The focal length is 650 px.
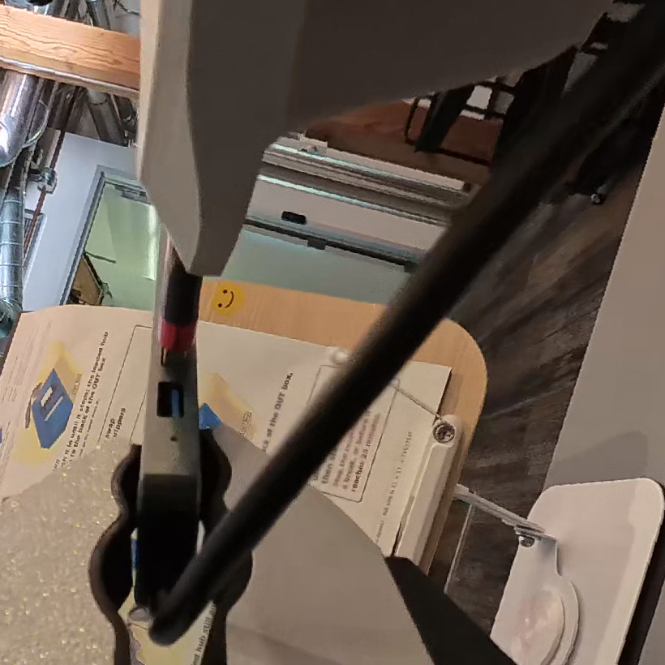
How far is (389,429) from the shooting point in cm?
42.4

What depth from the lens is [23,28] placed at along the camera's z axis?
302.4 centimetres

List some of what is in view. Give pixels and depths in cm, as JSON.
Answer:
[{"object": "hub", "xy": [169, 482], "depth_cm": 9.9}]

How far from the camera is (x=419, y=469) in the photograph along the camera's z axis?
1.329 ft

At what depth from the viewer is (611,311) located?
62.0cm

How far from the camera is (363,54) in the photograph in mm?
96

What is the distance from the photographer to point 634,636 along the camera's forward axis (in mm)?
402
